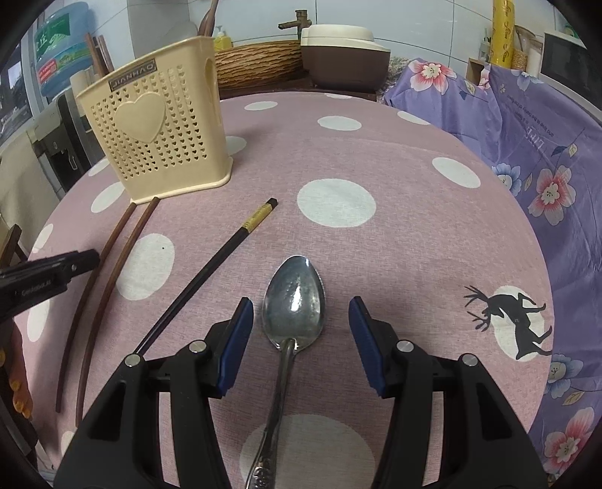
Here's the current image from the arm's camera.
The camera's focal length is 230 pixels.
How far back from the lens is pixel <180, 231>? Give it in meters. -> 0.190 meters
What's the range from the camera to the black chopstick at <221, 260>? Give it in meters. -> 0.165 meters
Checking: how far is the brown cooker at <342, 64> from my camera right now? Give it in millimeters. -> 423 millimeters
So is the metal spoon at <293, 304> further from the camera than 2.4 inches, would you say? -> yes
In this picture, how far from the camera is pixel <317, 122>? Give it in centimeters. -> 33.5 centimeters
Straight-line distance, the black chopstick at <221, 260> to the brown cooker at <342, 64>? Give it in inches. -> 21.0 inches
